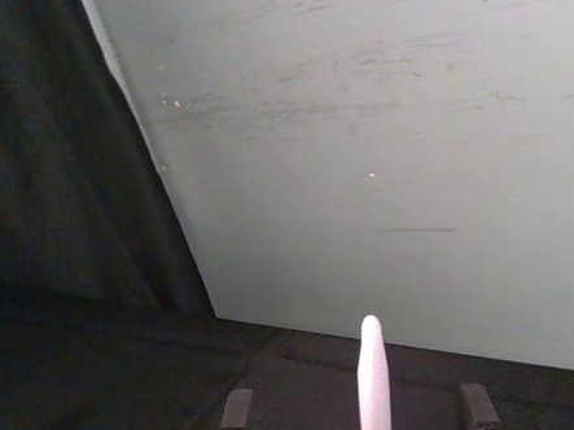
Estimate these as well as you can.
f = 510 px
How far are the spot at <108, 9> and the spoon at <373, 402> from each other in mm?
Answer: 851 mm
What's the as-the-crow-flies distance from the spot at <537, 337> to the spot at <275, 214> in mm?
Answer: 457 mm
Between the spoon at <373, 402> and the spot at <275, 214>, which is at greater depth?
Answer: The spot at <275, 214>
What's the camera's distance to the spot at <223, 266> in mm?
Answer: 1014 mm
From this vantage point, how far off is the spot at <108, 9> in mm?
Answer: 849 mm
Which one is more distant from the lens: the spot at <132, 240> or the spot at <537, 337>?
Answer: The spot at <132, 240>
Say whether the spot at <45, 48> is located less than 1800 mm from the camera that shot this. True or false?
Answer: True
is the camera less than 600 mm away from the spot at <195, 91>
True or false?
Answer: False
